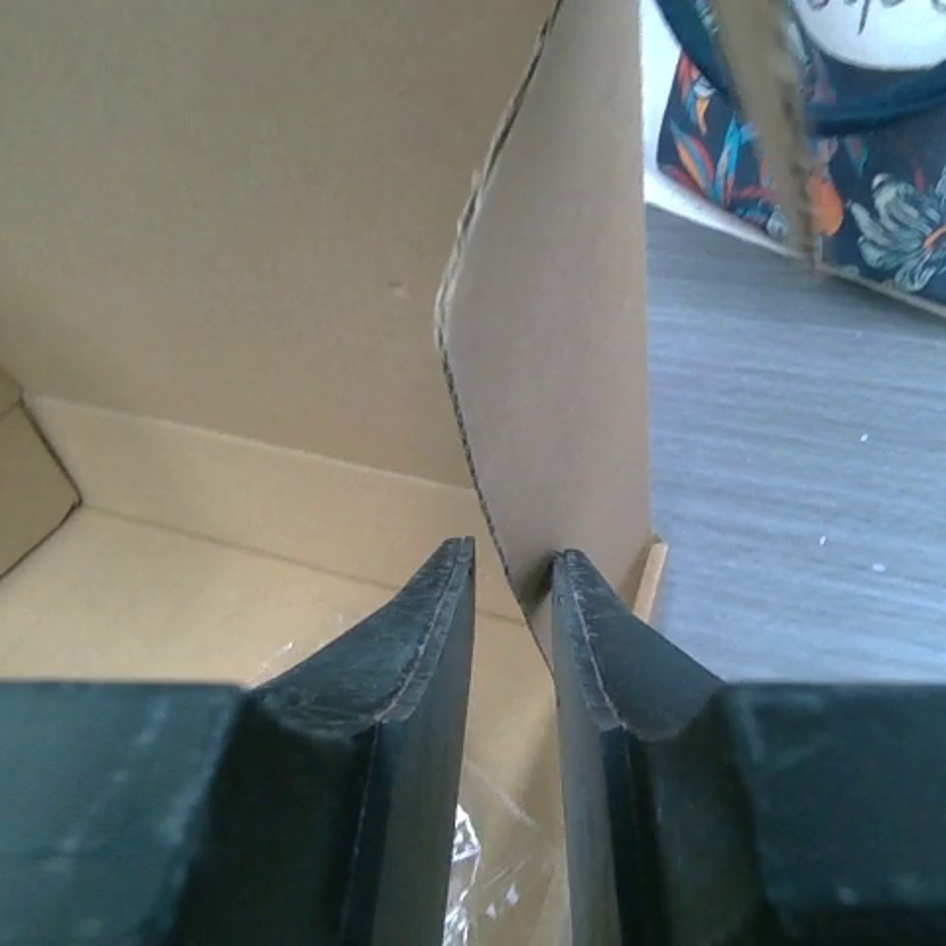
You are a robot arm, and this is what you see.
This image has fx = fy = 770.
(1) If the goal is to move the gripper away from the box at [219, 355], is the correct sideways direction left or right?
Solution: right
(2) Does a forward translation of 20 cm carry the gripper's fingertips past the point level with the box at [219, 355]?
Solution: yes
